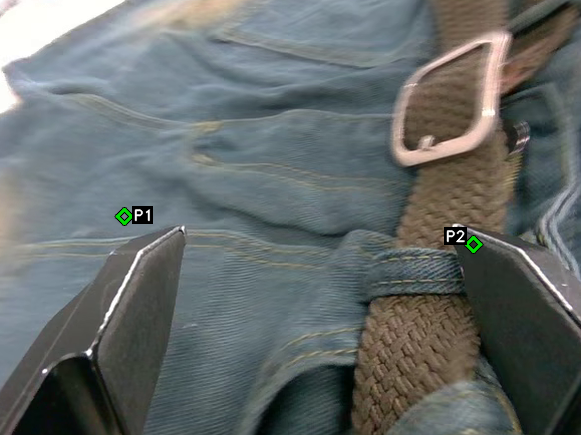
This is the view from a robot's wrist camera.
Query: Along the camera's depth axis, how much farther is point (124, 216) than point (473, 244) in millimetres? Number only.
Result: 113
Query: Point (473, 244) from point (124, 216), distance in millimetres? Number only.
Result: 170
